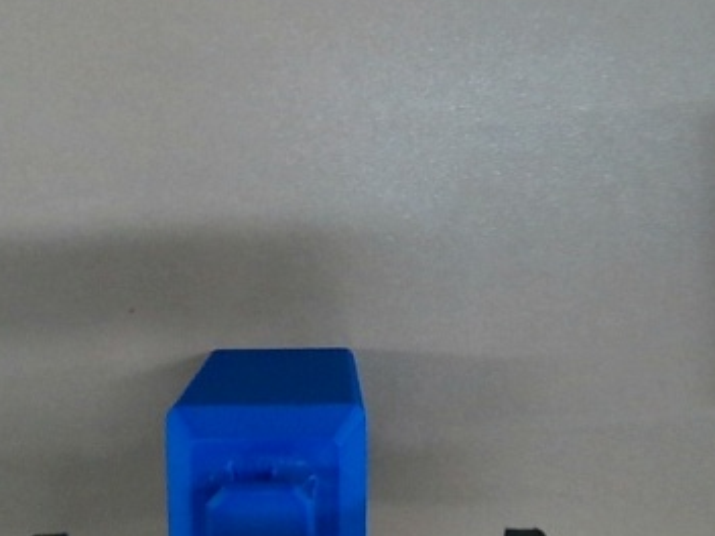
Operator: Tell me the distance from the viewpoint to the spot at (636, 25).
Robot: That's 0.243 m.
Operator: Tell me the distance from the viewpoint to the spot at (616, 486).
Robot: That's 0.255 m.
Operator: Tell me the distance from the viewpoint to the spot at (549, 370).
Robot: That's 0.251 m.
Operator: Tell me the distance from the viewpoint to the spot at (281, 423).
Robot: That's 0.181 m.
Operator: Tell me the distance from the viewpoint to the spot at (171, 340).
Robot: That's 0.244 m.
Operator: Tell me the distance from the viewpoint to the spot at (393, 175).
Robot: That's 0.243 m.
